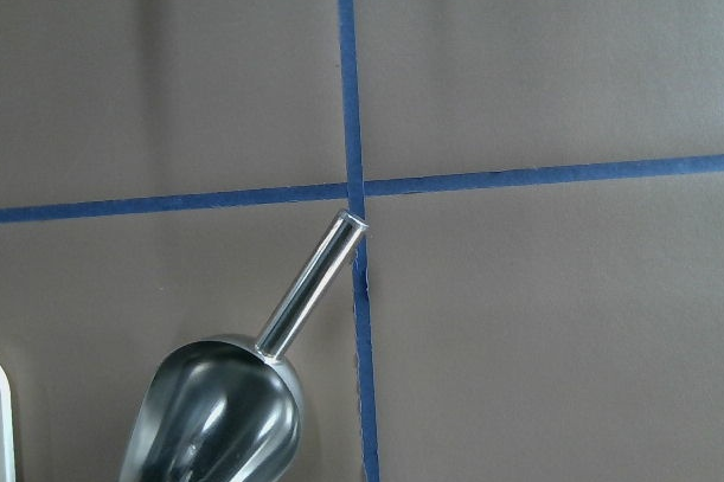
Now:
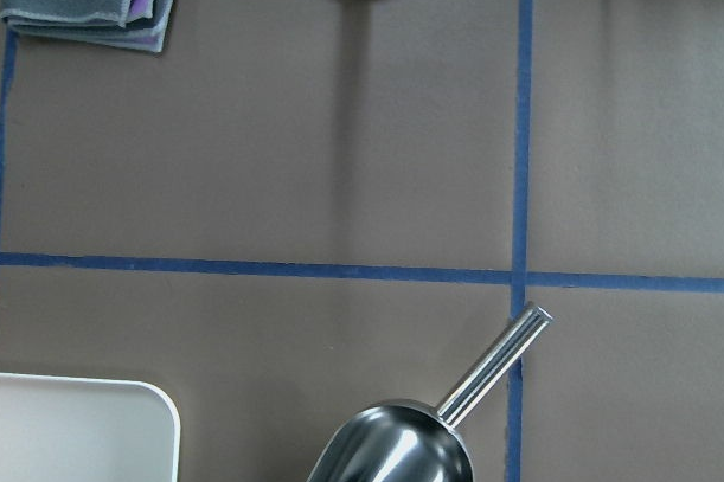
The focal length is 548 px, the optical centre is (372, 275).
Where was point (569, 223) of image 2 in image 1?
[406, 121]
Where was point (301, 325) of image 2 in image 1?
[127, 266]
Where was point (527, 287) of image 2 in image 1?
[366, 198]
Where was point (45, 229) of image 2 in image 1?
out of view
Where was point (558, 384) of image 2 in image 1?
[408, 302]
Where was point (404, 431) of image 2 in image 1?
[225, 367]
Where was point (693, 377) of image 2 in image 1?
[556, 279]
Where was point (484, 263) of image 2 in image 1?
[316, 177]
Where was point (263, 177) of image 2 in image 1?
[69, 106]
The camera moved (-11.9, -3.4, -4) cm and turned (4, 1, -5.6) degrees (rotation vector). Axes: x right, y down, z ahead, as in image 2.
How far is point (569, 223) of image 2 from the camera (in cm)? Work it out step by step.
Same point in image 1: (406, 121)
Lens distortion: small
Corrected for the turn = (406, 121) rotated by (-4, -1, 5.6) degrees = (409, 165)
Shift in x = 409 - 569 = -160 px
Pixels from centre = 409 - 372 = 37 px
Depth = (focal length · move right - pixels from centre · move ahead) / shift = (548 · (-11.9) - 37 · (-4)) / (-160) = (-6521.2 - (-148)) / (-160) = -6373.2 / (-160) = 39.8 cm
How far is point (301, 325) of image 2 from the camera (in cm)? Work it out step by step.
Same point in image 1: (127, 266)
Lens distortion: small
Corrected for the turn = (127, 266) rotated by (-4, -1, 5.6) degrees = (116, 280)
Shift in x = 116 - 301 = -185 px
Pixels from centre = 116 - 372 = -256 px
Depth = (focal length · move right - pixels from centre · move ahead) / shift = (548 · (-11.9) - (-256) · (-4)) / (-185) = (-6521.2 - 1024) / (-185) = -7545.2 / (-185) = 40.8 cm
